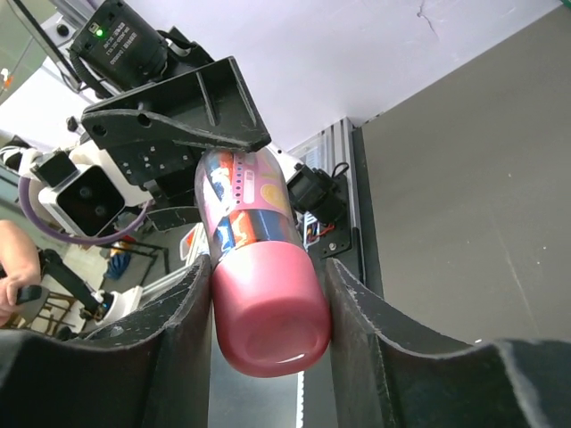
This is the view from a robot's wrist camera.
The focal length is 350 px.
| measured depth of pixel (x=20, y=108) | 2156 mm. |
| depth reading for pixel (x=234, y=44) | 789 mm. |
| sensor-to-pixel (x=342, y=337) distance | 109 mm. |
| pixel (x=378, y=286) z distance from camera | 577 mm. |
